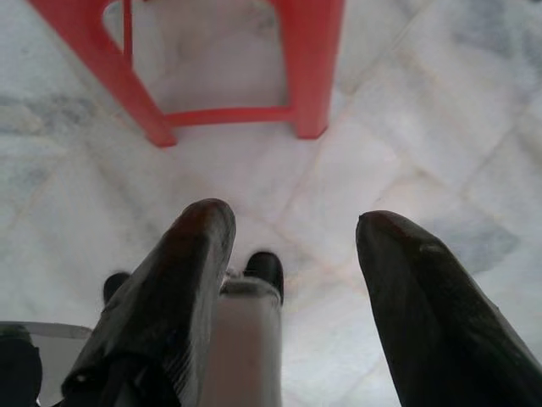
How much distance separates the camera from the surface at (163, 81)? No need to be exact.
Approximately 0.65 metres
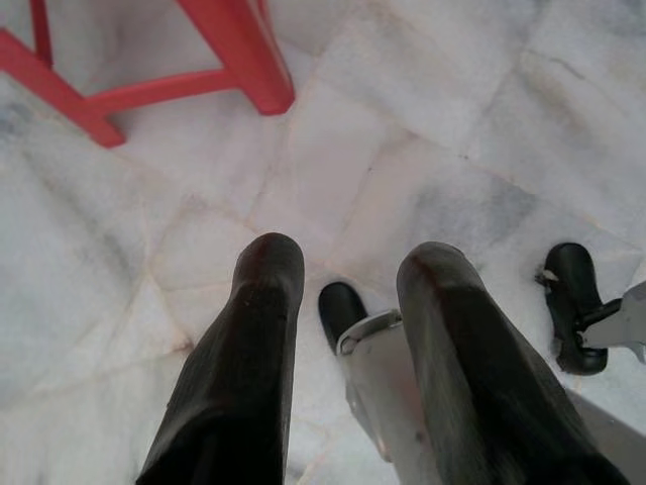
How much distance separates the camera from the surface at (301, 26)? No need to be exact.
Approximately 0.66 metres
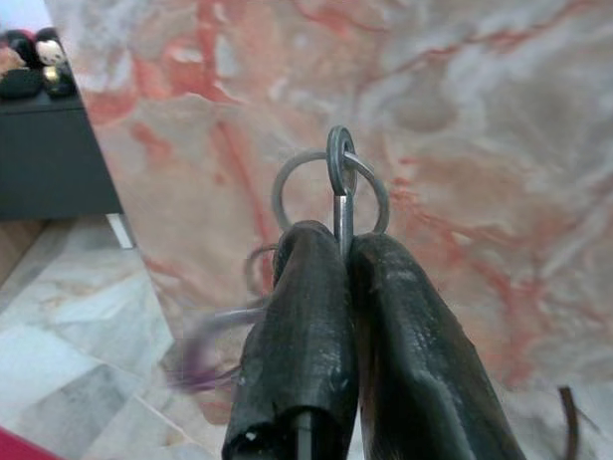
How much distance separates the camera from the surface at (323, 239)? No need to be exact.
Approximately 0.08 metres
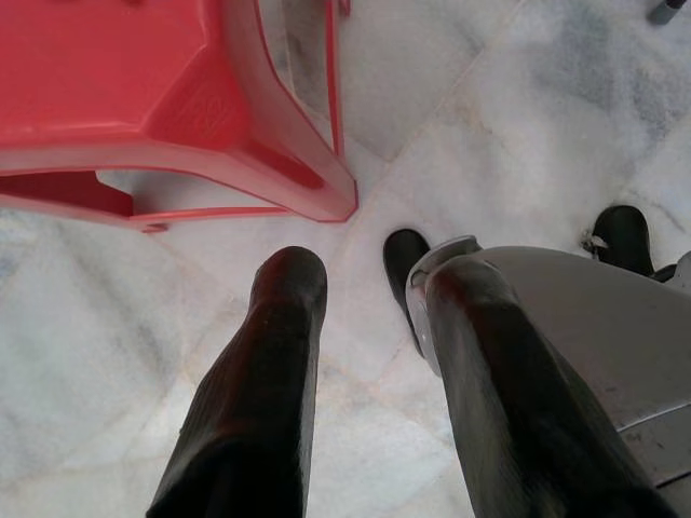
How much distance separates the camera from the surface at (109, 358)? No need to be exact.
Approximately 0.68 metres
